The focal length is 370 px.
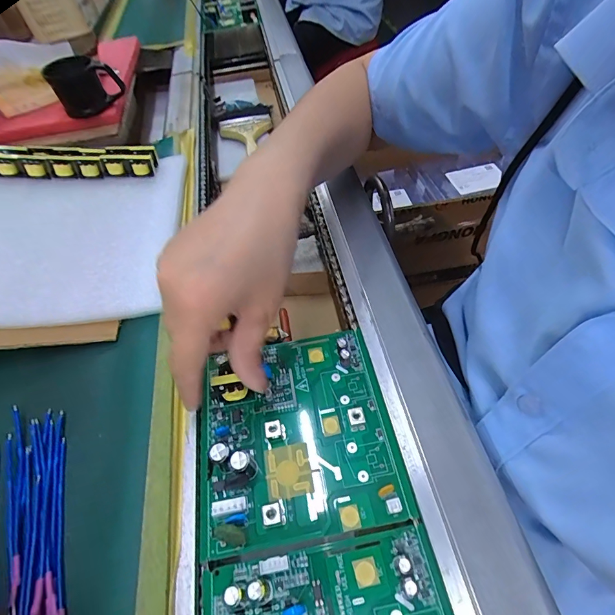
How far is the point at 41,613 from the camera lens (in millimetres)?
185

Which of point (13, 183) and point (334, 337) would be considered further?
point (13, 183)

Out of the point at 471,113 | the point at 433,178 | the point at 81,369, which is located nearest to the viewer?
the point at 471,113

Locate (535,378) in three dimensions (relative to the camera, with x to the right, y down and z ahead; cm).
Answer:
(12.3, 3.9, 20.2)

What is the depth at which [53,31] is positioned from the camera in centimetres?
54.3

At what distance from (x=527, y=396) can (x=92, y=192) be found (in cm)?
42.0

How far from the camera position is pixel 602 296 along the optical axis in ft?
0.530

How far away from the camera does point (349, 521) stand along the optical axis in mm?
211

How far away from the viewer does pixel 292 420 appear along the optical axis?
24.8cm

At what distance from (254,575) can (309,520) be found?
3.9 cm

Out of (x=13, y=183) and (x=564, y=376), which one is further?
(x=13, y=183)

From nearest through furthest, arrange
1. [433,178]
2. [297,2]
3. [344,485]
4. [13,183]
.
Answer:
1. [344,485]
2. [13,183]
3. [433,178]
4. [297,2]

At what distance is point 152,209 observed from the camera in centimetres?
36.3

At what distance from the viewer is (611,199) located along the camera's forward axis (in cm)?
15.1

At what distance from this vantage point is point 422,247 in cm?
63.1

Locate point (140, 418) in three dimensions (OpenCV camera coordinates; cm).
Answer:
(-11.4, 7.6, 25.4)

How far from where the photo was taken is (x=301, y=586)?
19.4cm

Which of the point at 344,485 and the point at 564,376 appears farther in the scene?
the point at 344,485

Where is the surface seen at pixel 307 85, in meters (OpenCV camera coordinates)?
(-0.001, -0.403, 0.677)

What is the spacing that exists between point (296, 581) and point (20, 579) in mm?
145

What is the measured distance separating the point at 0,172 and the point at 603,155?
19.46 inches

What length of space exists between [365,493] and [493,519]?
67 mm

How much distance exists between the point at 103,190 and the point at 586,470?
1.474 ft
